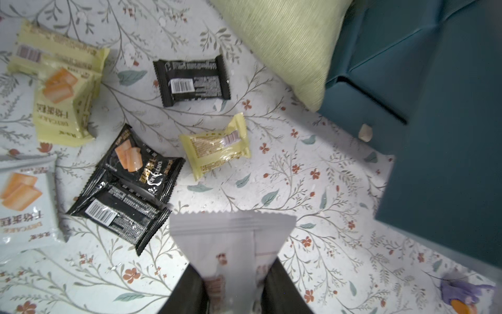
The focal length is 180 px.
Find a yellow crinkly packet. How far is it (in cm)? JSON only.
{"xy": [211, 148], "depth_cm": 20.4}
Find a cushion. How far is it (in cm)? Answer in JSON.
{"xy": [290, 31], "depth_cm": 17.2}
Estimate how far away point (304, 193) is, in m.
0.269
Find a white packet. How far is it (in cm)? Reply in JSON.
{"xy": [34, 184], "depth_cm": 16.6}
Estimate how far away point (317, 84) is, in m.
0.199
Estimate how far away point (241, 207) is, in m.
0.239
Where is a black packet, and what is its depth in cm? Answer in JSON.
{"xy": [194, 80], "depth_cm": 21.2}
